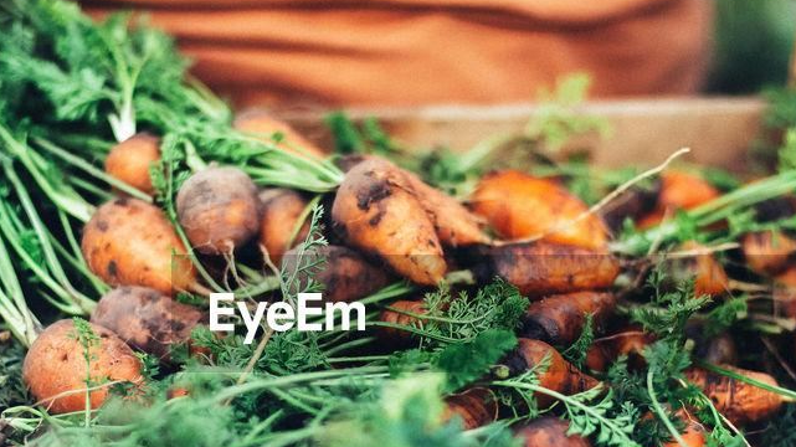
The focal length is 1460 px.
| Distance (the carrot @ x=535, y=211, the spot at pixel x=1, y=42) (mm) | 207 |
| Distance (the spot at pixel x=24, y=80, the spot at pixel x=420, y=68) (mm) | 185 |
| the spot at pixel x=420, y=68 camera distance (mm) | 644 |
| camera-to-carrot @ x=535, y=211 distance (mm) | 509 |
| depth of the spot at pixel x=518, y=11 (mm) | 640 |
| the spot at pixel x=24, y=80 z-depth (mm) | 530 |
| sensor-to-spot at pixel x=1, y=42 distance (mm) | 540 |
